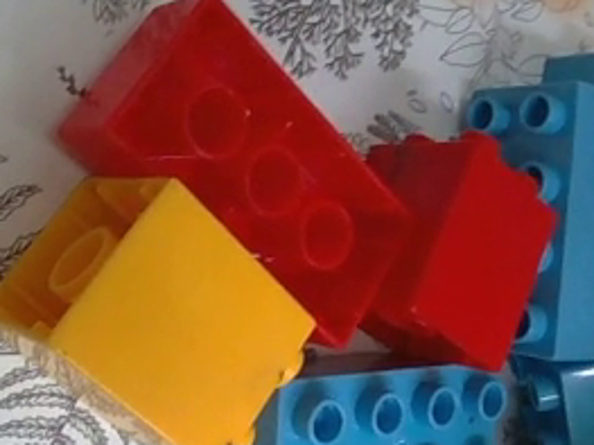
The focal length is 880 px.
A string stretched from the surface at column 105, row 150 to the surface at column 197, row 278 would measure 26 mm.
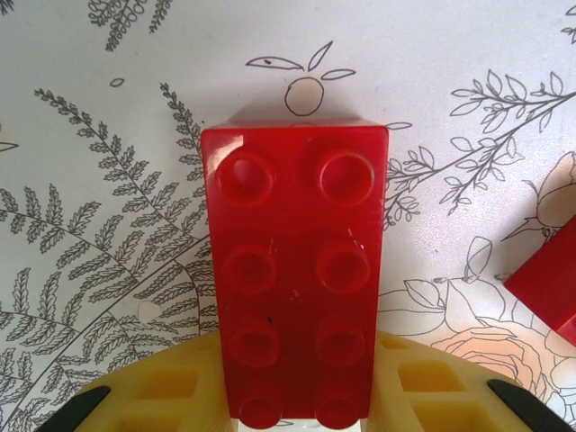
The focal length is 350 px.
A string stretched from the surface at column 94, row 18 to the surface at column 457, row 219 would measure 91 mm.
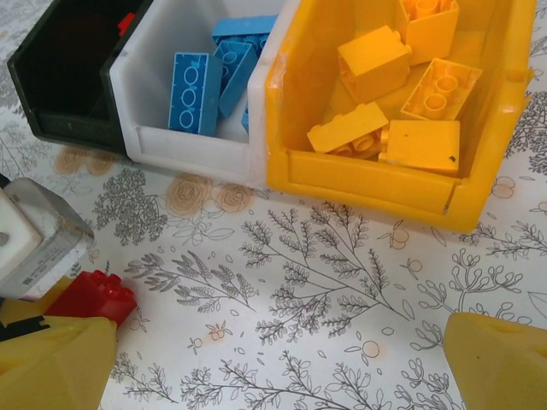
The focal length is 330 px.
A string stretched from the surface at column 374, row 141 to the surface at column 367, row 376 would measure 143 mm.
